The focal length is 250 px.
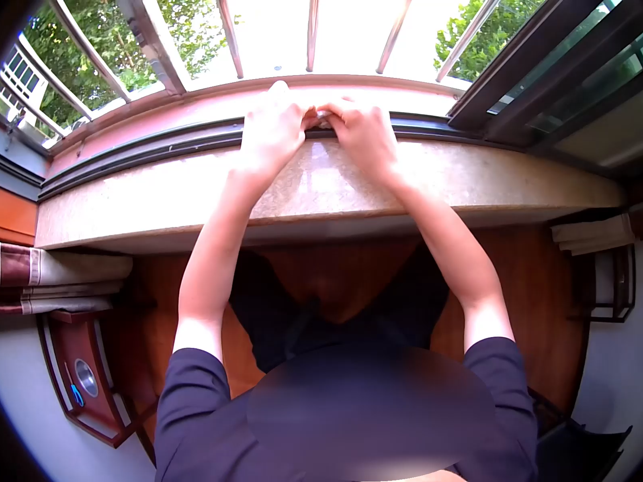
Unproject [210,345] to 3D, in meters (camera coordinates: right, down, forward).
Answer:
(-0.154, 0.143, 0.292)

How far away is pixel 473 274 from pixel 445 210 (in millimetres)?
102

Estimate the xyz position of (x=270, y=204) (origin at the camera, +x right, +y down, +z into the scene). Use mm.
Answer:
(-76, -53, 356)

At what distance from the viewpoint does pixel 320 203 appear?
36.0cm

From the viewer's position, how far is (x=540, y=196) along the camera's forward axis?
0.385 meters

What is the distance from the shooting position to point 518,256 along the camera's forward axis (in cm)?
90.7

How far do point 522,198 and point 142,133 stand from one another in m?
0.807

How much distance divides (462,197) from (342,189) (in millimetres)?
211

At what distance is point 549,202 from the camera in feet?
1.266

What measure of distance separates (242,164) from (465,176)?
0.369 metres

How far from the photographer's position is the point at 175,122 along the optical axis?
371 mm

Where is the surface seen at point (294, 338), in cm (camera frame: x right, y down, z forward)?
(-6.6, 23.3, 55.3)

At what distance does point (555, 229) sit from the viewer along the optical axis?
833mm

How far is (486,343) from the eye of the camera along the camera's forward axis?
0.240m

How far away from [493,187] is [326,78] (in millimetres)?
386

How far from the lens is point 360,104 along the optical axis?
290 millimetres

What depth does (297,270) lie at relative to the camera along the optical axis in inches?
39.00
